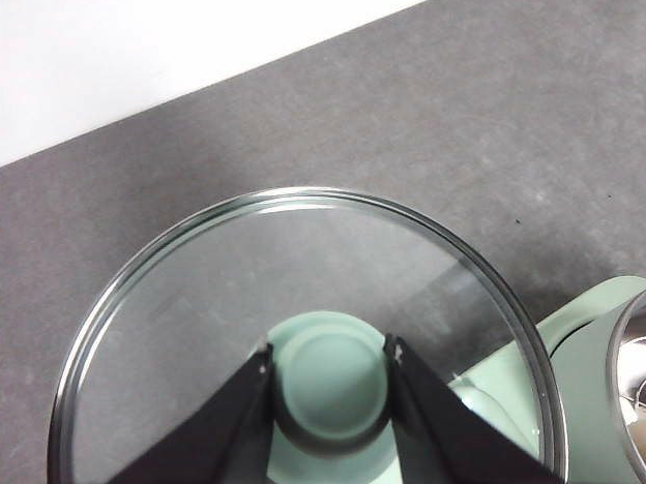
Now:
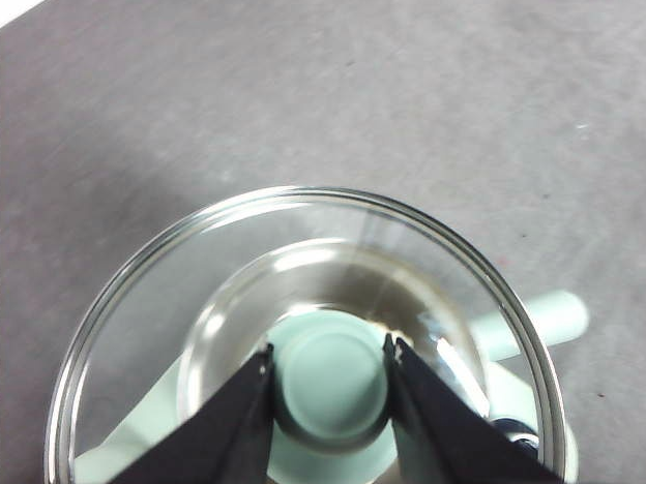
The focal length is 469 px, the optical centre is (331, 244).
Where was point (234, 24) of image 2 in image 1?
[565, 66]
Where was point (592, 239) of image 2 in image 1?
out of view
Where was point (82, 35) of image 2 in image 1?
[434, 44]
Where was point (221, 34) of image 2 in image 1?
[552, 72]
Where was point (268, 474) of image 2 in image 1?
moved
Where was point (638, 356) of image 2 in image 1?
out of view
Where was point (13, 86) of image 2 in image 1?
[375, 72]
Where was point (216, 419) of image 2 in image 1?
on the gripper
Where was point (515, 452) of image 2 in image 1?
on the gripper
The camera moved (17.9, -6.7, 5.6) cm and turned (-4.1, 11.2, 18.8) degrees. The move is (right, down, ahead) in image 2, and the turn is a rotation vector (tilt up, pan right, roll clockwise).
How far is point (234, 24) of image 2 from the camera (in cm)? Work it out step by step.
Match in image 1: (565, 66)
Lens distortion: small
Without the rotation = (565, 66) rotated by (4.1, -11.2, -18.8) degrees = (396, -11)
Disparity in x = 396 - 234 = 162 px
Pixels from centre = 396 - 331 = 65 px
Depth = (focal length * move right - pixels from centre * move ahead) / disparity = (469 * 17.9 - 65 * 5.6) / 162 = (8395.1 - 364) / 162 = 8031.1 / 162 = 49.6 cm
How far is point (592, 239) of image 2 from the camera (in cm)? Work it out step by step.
Match in image 1: out of view, so can't triangulate
Depth: about 44.9 cm
